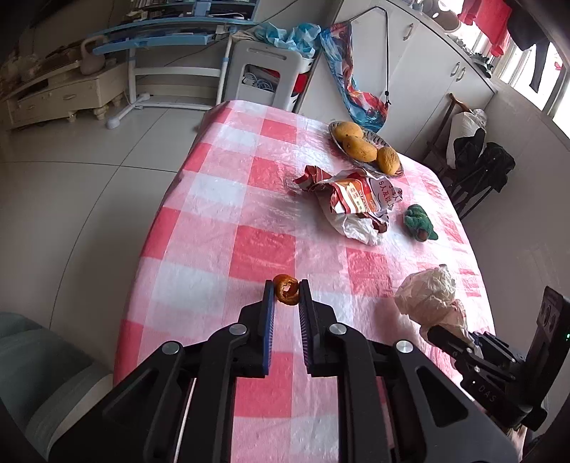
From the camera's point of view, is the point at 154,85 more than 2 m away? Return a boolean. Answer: False
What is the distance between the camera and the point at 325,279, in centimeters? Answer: About 19.5 cm
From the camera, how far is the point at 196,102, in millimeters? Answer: About 1101 mm
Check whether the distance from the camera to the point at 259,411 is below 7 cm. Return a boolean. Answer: False
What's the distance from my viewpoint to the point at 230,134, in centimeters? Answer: About 27.5 cm
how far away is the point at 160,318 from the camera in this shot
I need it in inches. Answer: About 5.2 in
